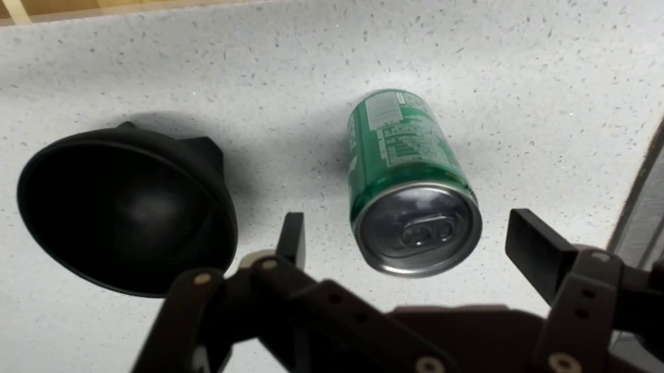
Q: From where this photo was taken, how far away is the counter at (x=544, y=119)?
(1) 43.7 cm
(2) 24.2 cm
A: (2)
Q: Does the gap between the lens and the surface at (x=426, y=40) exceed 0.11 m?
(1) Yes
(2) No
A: (1)
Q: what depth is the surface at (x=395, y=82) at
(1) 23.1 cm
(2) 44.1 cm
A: (1)
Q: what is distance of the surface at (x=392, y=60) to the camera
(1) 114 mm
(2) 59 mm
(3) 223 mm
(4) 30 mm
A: (3)
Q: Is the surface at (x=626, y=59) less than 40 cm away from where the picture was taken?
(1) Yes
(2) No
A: (1)
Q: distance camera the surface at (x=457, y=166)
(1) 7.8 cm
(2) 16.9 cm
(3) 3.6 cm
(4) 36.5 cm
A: (2)
